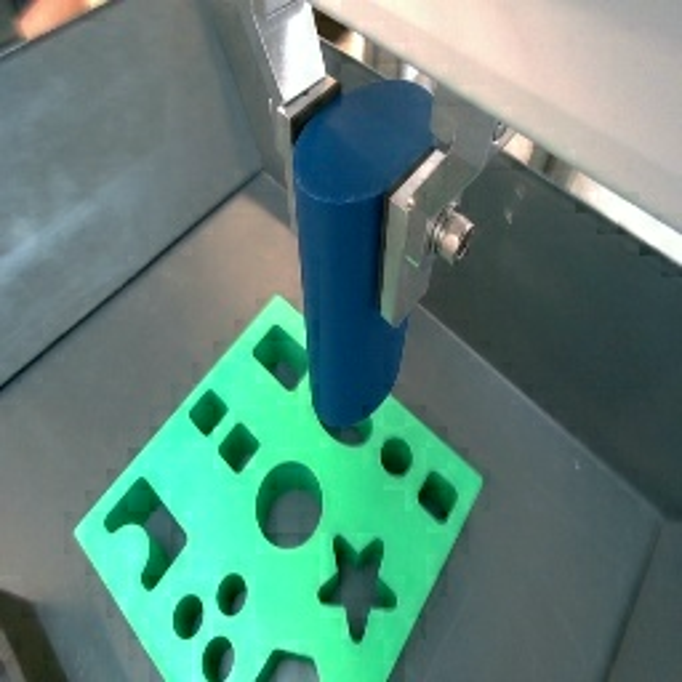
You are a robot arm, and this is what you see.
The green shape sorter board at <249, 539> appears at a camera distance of 31.4 centimeters.
